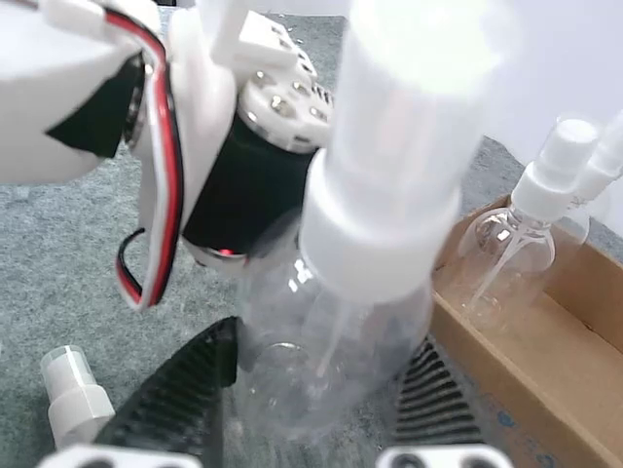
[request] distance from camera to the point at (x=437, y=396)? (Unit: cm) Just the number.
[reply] 9.3
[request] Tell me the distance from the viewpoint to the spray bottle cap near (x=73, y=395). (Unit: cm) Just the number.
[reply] 17.8
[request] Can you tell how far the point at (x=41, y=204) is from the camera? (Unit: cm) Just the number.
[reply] 27.5
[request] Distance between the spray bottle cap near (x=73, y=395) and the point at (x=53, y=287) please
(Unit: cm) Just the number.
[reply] 7.9
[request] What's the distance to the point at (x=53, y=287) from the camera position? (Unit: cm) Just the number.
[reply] 23.5
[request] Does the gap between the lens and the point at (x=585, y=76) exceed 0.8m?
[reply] No
